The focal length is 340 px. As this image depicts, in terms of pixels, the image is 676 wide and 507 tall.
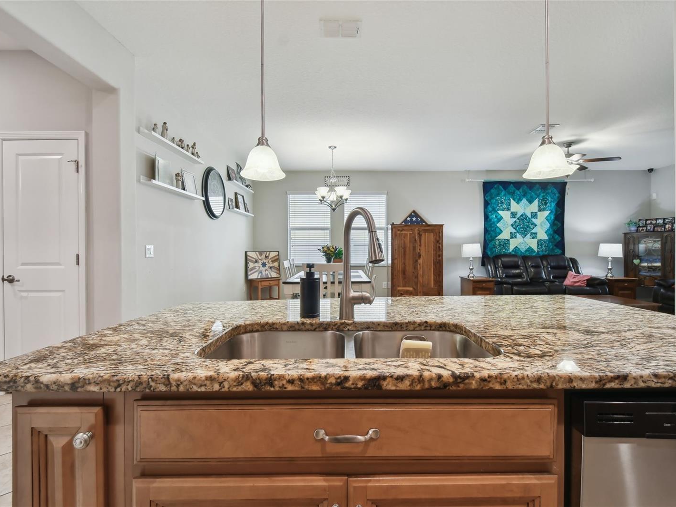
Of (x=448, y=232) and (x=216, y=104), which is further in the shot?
(x=448, y=232)

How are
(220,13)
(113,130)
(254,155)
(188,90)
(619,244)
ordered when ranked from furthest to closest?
(619,244) > (188,90) > (113,130) > (220,13) > (254,155)

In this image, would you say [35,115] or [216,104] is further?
[216,104]

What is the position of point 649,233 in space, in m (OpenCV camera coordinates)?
(5.28, -0.33, 5.59)

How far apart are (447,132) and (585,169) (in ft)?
7.26

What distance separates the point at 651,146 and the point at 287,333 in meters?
6.22

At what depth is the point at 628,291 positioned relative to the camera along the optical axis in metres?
5.64

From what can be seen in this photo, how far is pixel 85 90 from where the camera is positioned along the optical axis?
276 centimetres

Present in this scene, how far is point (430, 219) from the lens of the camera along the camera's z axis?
21.3 ft

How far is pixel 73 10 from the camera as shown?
2139mm

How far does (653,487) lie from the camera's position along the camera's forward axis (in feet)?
2.18

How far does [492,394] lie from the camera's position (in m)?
0.70

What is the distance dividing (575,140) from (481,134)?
4.62 feet

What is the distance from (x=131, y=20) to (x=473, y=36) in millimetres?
2287

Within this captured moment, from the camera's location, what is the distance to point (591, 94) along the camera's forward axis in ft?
10.5

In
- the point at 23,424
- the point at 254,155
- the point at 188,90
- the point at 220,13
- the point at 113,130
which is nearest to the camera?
the point at 23,424

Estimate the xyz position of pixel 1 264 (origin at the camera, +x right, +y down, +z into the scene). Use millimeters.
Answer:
(-2646, 85, 2807)

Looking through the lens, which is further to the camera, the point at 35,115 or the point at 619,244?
the point at 619,244

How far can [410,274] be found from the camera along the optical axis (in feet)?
19.3

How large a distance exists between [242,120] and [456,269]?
15.2 feet

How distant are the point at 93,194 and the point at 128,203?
24 cm

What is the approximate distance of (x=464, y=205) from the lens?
21.3 feet

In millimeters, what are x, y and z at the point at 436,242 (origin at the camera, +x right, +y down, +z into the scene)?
(1719, -183, 5875)
